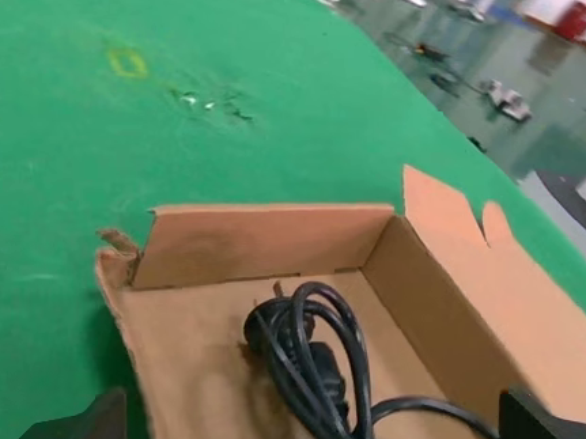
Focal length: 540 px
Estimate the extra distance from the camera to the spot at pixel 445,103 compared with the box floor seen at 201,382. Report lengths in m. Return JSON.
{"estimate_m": 3.068}

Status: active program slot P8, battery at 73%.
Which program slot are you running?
I'm running program slot P8.

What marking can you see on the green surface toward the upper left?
There is a faint yellow ring-shaped mark on it.

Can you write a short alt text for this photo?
An open cardboard box with a bundled black cable inside sits on a green surface.

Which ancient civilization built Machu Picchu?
The Inca

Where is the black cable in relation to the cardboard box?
Inside the box

